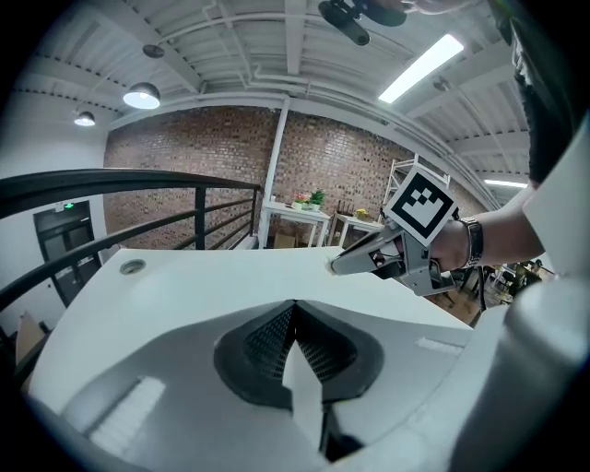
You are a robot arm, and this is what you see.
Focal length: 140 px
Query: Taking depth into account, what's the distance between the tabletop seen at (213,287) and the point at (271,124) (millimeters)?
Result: About 2730 mm.
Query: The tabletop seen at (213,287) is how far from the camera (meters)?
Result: About 0.248 m.
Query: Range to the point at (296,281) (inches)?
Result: About 13.0 in.
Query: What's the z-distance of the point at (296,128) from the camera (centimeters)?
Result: About 207.8 cm.
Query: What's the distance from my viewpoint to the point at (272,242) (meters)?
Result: About 2.476 m.
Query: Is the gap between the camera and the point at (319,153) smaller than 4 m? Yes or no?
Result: Yes.
